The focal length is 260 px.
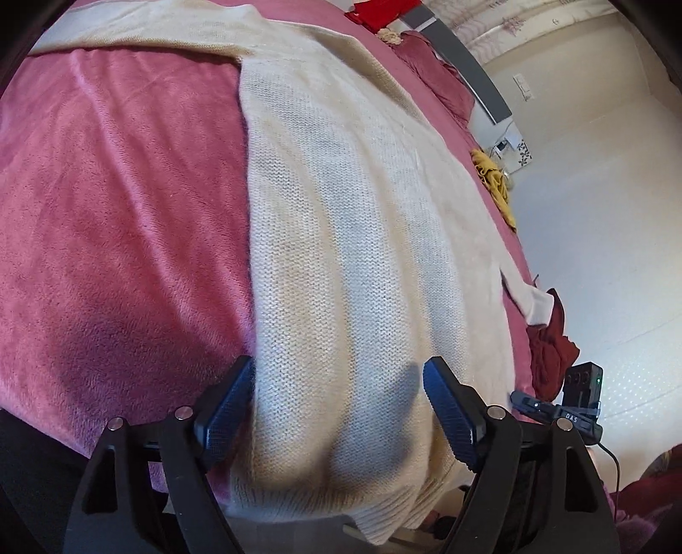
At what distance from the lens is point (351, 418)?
0.112 meters

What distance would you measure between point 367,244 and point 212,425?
0.109 metres

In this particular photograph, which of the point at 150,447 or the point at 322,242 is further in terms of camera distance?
the point at 322,242

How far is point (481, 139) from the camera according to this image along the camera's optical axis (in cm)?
151.6

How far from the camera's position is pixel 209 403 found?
0.073 meters

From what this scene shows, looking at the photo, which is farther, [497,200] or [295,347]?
[497,200]

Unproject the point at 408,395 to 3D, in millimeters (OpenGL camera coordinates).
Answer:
(34, -53, -116)

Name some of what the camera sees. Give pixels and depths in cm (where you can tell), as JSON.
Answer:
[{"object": "dark red garment", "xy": [552, 354]}, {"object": "pink fleece blanket", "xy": [119, 205]}, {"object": "mustard-yellow garment", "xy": [497, 179], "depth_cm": 67.3}, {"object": "cream knit sweater", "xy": [341, 239], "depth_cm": 13.6}]

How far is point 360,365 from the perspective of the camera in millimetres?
119

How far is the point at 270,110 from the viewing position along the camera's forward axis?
0.142m

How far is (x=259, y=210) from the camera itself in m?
0.118

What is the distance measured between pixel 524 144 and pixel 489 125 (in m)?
0.364

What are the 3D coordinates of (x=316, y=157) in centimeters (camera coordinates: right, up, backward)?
(-1.3, 7.7, -14.5)

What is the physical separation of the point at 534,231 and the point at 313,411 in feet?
6.796

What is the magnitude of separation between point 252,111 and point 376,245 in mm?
119

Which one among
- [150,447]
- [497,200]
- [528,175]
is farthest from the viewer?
[528,175]

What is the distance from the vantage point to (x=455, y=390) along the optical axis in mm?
88

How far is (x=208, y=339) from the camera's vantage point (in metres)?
0.095
